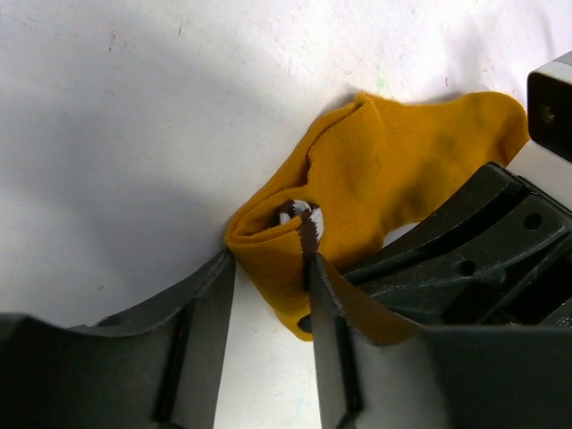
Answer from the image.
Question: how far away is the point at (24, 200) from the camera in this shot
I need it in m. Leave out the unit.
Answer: 0.099

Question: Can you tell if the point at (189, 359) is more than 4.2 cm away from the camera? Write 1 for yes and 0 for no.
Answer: 1

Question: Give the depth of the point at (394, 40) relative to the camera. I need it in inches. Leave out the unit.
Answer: 6.7

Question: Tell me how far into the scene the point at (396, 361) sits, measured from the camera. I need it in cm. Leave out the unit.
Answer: 3.2

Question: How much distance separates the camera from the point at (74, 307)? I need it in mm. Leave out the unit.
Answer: 119

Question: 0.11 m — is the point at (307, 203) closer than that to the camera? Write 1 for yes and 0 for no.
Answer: 0

